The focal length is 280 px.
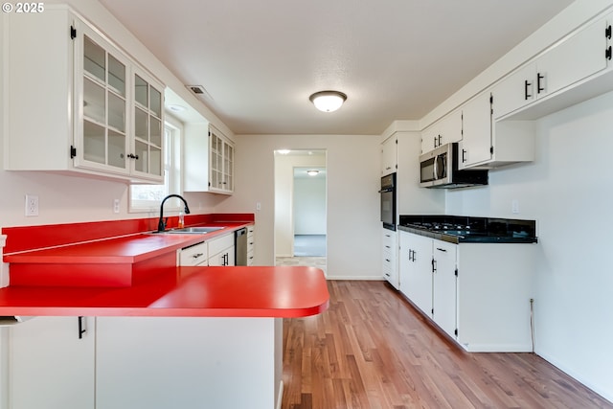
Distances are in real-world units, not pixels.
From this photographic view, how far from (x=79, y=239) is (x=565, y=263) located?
10.9 feet

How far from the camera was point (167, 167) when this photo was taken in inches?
131

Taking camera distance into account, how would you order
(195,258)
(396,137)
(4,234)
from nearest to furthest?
(4,234) < (195,258) < (396,137)

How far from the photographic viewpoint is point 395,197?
3953mm

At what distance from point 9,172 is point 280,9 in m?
1.66

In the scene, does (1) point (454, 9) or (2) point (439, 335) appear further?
(2) point (439, 335)

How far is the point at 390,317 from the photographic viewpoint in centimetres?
306

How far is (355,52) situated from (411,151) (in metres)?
2.09

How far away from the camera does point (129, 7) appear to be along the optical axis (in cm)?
171

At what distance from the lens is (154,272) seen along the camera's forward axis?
1522 millimetres

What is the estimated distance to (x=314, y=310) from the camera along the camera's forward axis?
100 cm

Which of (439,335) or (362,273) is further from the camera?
(362,273)

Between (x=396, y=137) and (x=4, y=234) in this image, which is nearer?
(x=4, y=234)

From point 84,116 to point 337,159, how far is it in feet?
11.9

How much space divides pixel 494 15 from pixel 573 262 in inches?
69.6

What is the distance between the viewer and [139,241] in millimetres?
1922

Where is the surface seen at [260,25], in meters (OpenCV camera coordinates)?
(-0.31, -1.18, 1.88)

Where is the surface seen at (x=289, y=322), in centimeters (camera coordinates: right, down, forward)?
(-17, 122, 294)

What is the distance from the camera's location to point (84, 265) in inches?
51.3

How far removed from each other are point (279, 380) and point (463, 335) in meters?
1.62

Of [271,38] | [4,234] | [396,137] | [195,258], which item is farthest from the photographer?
[396,137]

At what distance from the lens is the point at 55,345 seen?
1249 millimetres

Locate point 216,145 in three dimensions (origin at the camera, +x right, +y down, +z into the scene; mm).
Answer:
(-1206, -800, 3832)
